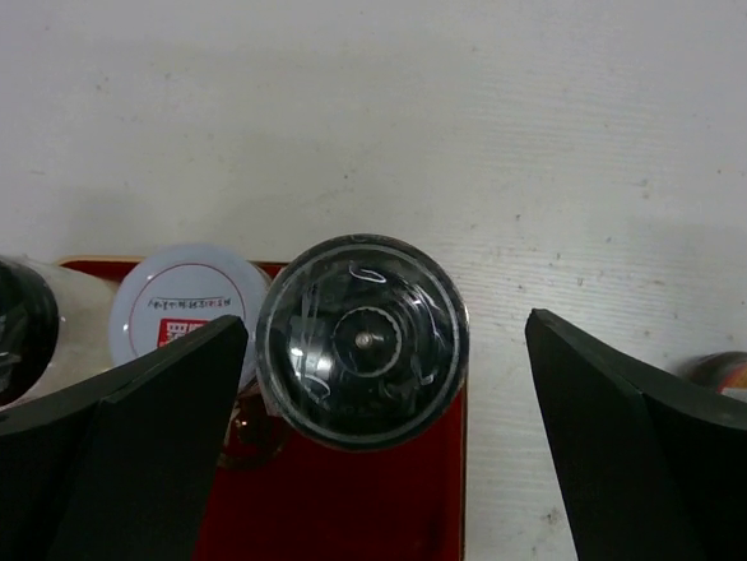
How far is the red tray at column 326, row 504 from where the picture was taken in centimetres?
Answer:
25.9
State the lateral offset of the red tray with respect to the gripper tips. [centimetres]
Answer:
left 3.4
